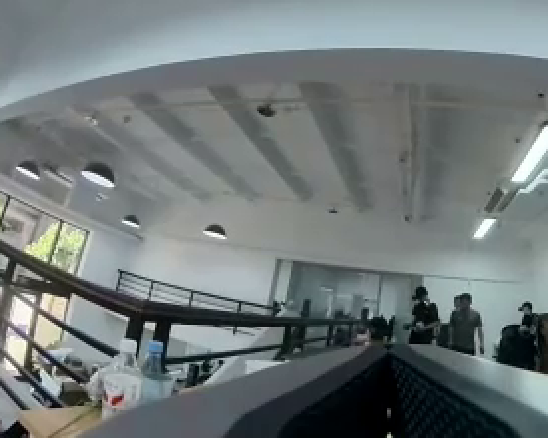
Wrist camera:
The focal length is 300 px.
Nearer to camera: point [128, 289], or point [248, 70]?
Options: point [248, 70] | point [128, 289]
point [248, 70]
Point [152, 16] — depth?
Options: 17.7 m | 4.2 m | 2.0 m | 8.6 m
2.0 m
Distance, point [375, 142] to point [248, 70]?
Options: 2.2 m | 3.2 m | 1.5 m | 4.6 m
3.2 m
